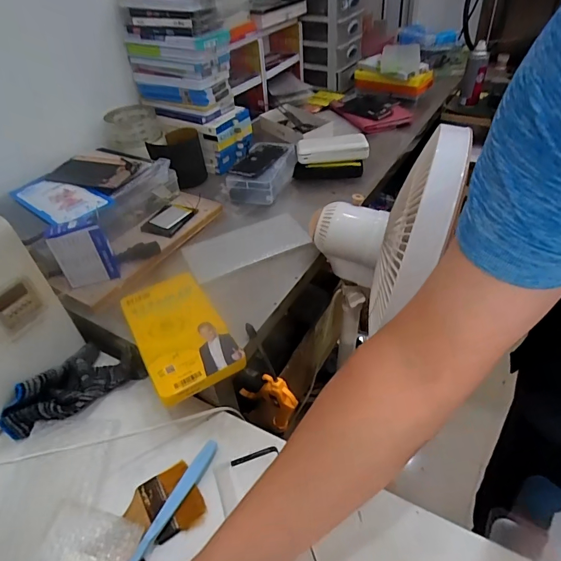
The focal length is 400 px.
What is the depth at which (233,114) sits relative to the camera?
84.7cm

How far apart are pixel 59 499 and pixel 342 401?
0.32 meters

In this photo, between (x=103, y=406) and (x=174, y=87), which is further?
(x=174, y=87)

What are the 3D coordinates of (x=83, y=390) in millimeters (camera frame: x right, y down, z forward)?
(-243, 136, 495)

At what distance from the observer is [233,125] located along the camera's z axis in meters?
0.84

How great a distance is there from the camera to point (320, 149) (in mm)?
781

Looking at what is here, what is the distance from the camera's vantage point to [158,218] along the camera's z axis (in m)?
0.67

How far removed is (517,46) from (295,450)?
1438 mm

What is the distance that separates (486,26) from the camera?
3.465ft

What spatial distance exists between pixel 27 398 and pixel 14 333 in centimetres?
7.9

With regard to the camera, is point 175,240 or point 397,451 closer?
point 397,451

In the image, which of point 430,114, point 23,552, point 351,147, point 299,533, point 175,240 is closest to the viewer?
point 299,533

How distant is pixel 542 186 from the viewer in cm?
21.6

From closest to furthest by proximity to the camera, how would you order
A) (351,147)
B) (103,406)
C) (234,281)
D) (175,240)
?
(103,406), (234,281), (175,240), (351,147)

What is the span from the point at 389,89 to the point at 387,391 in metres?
1.00

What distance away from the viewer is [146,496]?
1.381 feet

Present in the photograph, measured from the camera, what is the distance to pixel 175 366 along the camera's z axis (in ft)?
1.53

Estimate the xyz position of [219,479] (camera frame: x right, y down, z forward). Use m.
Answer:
(-0.066, 0.216, 0.435)

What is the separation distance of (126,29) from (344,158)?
0.48m

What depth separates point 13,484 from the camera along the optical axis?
440mm

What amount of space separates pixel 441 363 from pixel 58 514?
38.8 centimetres

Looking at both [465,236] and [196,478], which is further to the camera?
[196,478]

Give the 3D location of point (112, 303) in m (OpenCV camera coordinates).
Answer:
(-0.245, 0.034, 0.585)
